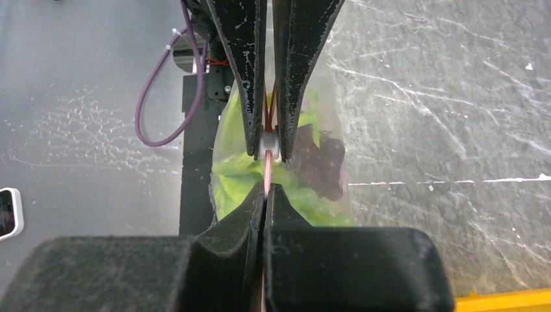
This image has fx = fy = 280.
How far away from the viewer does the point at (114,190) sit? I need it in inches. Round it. 17 inches
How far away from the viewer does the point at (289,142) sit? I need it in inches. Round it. 5 inches
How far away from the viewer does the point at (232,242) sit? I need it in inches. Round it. 3 inches
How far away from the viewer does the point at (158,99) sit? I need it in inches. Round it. 18 inches
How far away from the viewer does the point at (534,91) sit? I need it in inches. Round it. 17 inches
